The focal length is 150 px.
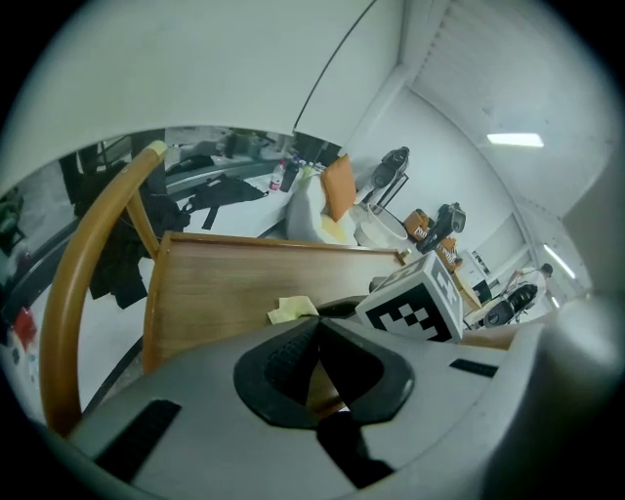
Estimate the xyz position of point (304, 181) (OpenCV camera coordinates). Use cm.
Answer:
(-8.3, -49.8, 103.5)

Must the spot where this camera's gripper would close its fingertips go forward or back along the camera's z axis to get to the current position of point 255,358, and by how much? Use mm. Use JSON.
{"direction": "back", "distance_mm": 54}

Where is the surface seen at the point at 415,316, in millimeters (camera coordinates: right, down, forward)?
(73, 50, 90)

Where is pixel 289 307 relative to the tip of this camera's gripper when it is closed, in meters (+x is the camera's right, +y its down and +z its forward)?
(-0.048, 0.038, 0.106)

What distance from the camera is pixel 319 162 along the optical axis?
1.89m

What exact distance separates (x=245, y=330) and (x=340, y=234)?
1237mm

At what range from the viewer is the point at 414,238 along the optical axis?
3.00 m

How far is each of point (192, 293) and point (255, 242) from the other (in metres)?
0.13

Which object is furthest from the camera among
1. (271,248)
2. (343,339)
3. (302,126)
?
(302,126)

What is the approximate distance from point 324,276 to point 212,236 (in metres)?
0.22

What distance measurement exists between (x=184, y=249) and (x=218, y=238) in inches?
2.31

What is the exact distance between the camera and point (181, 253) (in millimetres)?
183

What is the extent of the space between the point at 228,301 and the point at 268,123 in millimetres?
857

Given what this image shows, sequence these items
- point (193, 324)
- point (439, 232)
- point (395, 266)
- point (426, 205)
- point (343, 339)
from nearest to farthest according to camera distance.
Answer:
1. point (343, 339)
2. point (193, 324)
3. point (395, 266)
4. point (439, 232)
5. point (426, 205)

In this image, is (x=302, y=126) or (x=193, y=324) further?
(x=302, y=126)

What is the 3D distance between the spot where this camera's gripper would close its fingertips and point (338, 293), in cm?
18.7

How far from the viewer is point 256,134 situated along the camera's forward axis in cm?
109.2

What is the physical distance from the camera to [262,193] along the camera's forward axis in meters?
0.85

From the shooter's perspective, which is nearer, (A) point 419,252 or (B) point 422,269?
(B) point 422,269

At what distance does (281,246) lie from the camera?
28.3 cm

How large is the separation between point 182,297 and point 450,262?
4230mm

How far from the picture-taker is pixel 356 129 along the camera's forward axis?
1.97 metres

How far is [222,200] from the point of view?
648 mm

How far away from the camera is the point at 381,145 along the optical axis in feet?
8.59

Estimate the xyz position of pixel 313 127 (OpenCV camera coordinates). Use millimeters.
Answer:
(-12, -1002, 1020)

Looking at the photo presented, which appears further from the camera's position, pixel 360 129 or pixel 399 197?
pixel 399 197

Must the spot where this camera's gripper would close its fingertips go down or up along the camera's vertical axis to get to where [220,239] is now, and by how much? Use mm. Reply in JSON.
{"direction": "up", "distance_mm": 68}
